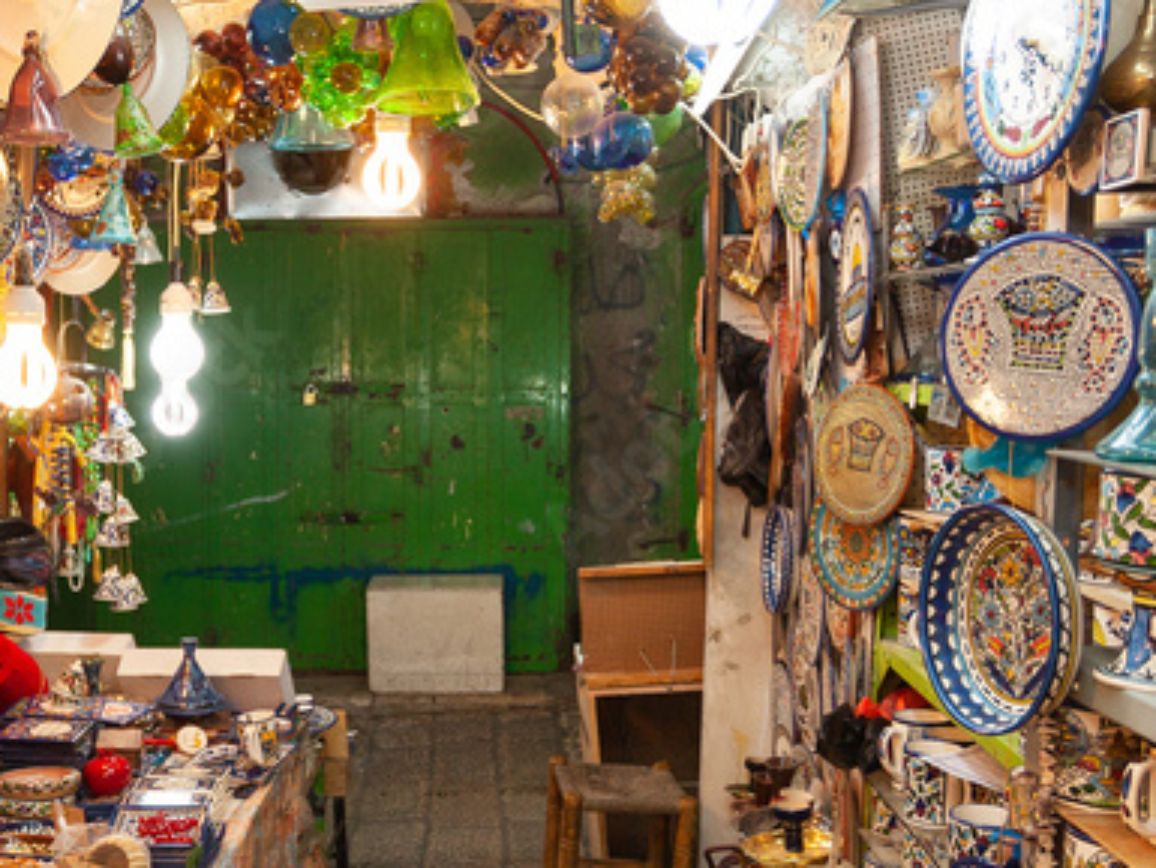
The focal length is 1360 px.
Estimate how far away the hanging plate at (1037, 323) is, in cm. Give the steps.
Opposite edges: (1037, 232), (1037, 440)
Physical size ~ 24.3 cm
Size in pixels = 440 - 232 = 208 px
Distance from the camera = focal length * physical size / size in pixels = 1360 * 24.3 / 208 = 158.9 cm
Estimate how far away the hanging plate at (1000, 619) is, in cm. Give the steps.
Opposite edges: (995, 504), (995, 735)
Physical size ~ 28.5 cm
Size in pixels = 735 - 504 = 231 px
Distance from the camera = focal length * physical size / size in pixels = 1360 * 28.5 / 231 = 167.8 cm
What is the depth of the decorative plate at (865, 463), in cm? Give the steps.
Opposite edges: (865, 384), (865, 524)
Physical size ~ 26.7 cm
Size in pixels = 524 - 384 = 140 px
Distance from the camera = focal length * physical size / size in pixels = 1360 * 26.7 / 140 = 259.4 cm
